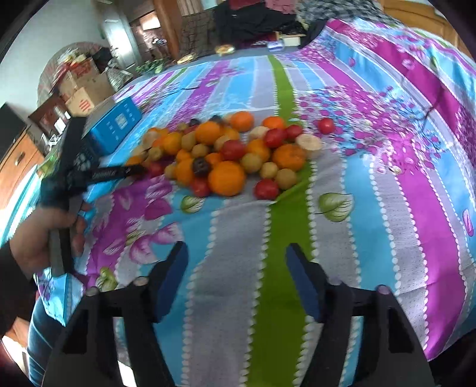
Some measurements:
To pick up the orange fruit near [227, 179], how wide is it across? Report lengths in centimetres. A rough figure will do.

About 4 centimetres.

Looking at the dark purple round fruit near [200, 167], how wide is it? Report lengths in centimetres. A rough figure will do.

About 2 centimetres.

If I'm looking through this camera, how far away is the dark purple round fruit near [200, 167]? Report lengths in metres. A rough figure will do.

About 0.21 metres.

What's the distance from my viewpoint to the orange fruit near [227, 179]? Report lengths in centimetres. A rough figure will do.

About 20 centimetres.

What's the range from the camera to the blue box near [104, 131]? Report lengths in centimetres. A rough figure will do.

About 33 centimetres.

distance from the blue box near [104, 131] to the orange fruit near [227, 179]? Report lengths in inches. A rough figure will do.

About 14 inches.

